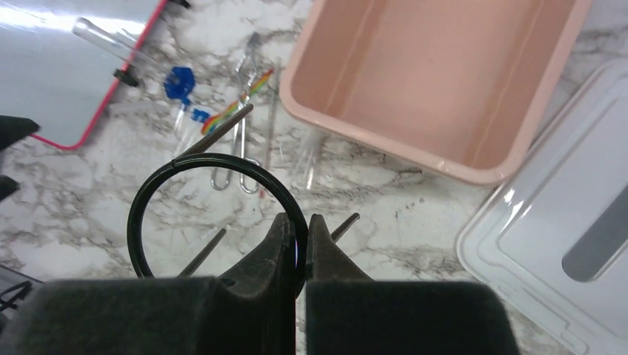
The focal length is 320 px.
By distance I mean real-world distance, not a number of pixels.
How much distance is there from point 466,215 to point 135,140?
19.73 inches

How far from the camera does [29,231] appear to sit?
21.92 inches

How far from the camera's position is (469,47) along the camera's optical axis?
0.392 metres

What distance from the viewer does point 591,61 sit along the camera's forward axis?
0.363 meters

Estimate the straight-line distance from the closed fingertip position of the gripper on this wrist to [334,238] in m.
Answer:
0.271

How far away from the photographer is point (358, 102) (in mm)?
423

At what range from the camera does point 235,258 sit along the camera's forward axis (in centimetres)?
45.2

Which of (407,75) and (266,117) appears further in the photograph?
(266,117)

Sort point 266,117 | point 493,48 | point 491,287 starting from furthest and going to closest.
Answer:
1. point 266,117
2. point 493,48
3. point 491,287

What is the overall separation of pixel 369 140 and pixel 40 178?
607 millimetres

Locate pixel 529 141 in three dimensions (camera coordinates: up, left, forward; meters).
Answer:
(0.029, -0.163, 0.242)

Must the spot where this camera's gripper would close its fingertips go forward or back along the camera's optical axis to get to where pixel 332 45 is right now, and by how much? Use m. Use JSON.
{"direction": "forward", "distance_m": 0.194}

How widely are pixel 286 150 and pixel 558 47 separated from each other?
12.25 inches

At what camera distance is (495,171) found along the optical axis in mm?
245

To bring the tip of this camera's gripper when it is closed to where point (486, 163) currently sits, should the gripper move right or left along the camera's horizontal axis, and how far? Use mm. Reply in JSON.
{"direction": "right", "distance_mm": 160}

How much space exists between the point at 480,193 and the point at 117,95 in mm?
571

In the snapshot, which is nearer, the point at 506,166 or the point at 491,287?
the point at 506,166

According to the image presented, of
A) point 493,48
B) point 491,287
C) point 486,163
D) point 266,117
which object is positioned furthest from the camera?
point 266,117

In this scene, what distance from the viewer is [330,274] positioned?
7.9 centimetres

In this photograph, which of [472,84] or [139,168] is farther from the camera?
[139,168]

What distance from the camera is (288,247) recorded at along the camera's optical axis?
0.338 feet

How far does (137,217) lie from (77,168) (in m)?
0.520

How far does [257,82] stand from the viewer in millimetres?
466

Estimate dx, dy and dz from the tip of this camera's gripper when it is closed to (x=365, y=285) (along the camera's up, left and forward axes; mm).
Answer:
(8, -10, -116)

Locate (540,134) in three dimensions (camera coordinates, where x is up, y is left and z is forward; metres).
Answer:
(0.052, -0.259, 0.366)

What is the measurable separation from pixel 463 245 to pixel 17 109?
648 mm

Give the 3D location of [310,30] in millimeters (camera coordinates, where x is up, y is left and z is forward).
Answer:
(137, 5, 295)
